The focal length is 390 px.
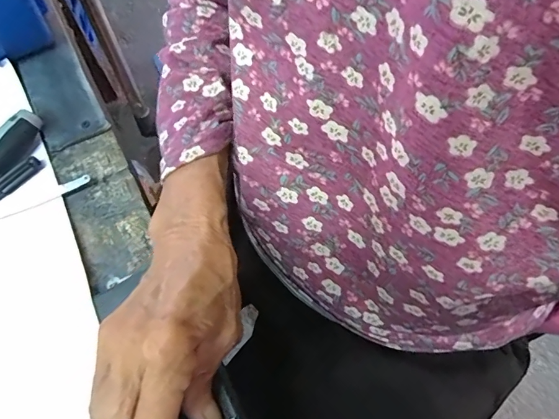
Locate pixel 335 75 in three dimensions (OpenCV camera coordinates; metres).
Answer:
(0.027, -0.065, 0.189)

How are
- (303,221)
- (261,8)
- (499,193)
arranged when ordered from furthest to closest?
1. (303,221)
2. (261,8)
3. (499,193)

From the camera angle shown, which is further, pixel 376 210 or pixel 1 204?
pixel 1 204

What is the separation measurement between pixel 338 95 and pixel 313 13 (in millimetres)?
39

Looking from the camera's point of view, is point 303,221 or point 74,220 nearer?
point 303,221

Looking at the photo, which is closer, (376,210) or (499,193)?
(499,193)

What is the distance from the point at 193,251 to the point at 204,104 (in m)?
0.099

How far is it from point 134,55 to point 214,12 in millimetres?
1292

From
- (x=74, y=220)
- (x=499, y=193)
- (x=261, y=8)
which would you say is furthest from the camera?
(x=74, y=220)

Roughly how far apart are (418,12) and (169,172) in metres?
0.168

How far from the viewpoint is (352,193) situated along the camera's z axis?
0.226m

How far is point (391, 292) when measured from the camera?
0.237m

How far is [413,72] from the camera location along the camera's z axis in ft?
0.491

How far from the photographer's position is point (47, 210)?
30.3 centimetres

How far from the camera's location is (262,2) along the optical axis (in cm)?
19.0

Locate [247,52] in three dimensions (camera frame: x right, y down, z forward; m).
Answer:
(-0.018, -0.087, 0.217)

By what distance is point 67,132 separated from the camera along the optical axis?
33.3cm

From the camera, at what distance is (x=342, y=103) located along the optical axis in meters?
0.198

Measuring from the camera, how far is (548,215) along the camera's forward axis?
0.577ft

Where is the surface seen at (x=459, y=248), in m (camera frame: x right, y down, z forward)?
(0.086, 0.019, 0.186)

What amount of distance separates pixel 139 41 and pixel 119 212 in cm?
131.9

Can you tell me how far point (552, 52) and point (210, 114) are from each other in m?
0.181

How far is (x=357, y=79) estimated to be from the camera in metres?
0.186
